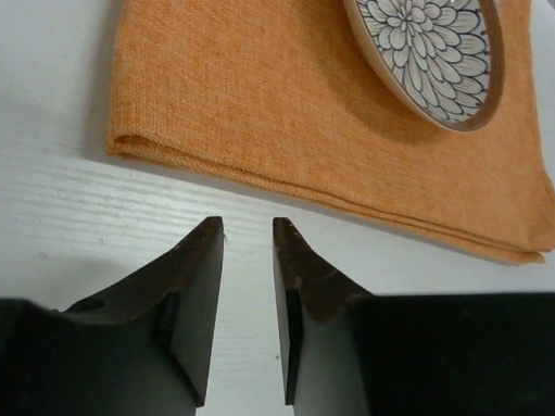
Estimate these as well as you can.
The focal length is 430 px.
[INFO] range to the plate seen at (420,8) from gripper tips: 30.1 centimeters
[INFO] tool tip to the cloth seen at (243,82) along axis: 11.1 centimeters
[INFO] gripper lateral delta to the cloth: Left 0.8 centimeters
